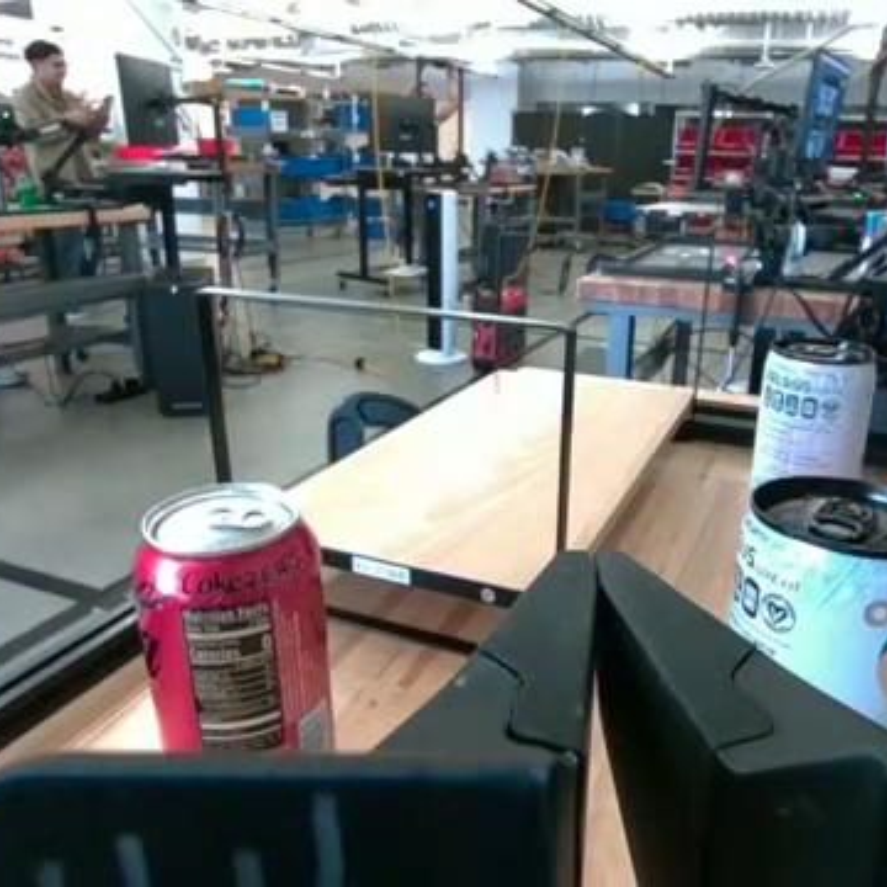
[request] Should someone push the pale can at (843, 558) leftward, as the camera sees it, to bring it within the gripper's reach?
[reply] Yes
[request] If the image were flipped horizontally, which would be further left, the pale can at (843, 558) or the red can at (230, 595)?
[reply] The pale can
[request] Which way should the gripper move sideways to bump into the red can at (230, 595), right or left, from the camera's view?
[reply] Left
